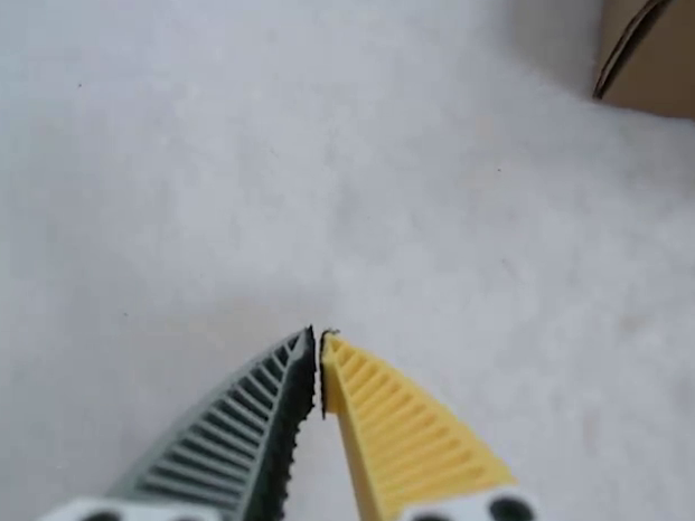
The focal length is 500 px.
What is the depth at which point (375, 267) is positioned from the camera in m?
0.161

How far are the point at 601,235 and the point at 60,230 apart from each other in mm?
178

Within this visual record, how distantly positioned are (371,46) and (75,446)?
165 millimetres

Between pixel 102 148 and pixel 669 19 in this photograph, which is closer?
pixel 669 19

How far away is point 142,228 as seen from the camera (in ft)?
0.563

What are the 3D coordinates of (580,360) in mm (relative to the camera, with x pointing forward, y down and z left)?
(148, 29, -68)

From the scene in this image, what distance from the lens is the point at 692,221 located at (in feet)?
0.514

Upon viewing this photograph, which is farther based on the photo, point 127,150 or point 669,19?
point 127,150

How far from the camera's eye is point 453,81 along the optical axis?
0.178 meters

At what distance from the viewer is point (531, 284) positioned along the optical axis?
15.5cm

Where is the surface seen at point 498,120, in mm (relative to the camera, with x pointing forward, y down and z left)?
(172, -48, -51)

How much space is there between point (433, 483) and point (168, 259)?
0.117 m

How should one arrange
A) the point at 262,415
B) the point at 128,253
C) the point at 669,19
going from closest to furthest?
the point at 262,415 → the point at 669,19 → the point at 128,253

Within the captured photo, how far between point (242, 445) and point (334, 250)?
0.082 m

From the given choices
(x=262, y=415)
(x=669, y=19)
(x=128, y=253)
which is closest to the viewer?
(x=262, y=415)

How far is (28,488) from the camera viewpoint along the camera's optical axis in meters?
0.150

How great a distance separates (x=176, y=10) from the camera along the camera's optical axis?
0.649 feet

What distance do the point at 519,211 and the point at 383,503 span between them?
10.9 cm

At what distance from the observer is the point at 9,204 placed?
0.179m

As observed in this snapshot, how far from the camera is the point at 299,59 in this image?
0.186 m

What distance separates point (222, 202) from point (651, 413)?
0.478 feet

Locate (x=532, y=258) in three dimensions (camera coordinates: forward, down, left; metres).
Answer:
(0.158, -0.001, -0.058)
